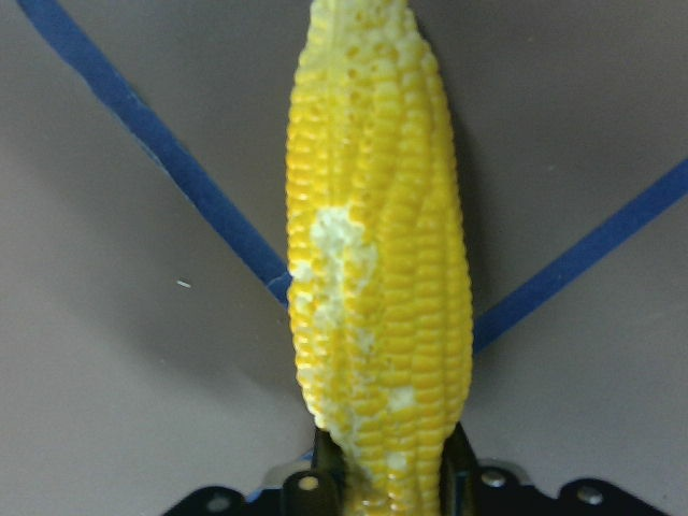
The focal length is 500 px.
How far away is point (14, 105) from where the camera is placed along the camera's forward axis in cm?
15.0

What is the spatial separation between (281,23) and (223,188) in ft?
0.172

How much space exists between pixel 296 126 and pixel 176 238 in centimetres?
6.4

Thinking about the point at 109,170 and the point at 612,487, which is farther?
the point at 109,170

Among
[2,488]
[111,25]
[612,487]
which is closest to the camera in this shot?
[612,487]

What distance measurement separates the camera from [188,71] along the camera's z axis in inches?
5.90

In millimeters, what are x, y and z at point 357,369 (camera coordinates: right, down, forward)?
(3, 26, 121)

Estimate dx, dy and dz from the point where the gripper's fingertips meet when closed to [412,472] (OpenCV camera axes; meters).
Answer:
(0.004, -0.004, -0.034)

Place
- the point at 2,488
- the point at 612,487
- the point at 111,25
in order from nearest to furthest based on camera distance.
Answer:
the point at 612,487 < the point at 111,25 < the point at 2,488

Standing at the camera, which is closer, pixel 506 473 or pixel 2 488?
pixel 506 473

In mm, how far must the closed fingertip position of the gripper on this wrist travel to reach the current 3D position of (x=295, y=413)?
34

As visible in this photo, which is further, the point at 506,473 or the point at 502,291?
the point at 502,291

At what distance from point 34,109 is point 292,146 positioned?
0.088 meters

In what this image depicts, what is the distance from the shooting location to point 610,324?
0.563 feet

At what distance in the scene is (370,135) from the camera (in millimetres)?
112

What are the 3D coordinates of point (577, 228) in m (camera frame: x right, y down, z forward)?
(0.076, -0.010, 0.164)

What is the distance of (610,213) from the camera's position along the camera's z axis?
0.537 feet

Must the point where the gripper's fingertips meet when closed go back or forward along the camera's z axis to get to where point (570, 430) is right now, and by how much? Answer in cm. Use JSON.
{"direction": "forward", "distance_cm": 2.0}

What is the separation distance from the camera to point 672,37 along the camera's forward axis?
0.501ft

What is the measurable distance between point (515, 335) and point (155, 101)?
0.139 metres

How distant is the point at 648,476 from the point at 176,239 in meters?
0.190

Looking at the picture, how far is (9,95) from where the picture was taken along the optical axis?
0.489ft

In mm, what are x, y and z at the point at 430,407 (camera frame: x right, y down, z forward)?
(21, 37, 123)

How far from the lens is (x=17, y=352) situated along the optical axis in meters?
0.166

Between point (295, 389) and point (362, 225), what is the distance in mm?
81

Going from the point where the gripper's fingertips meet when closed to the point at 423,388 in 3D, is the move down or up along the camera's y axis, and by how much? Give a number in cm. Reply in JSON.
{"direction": "up", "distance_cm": 2.6}

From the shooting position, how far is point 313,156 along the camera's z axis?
0.383 feet
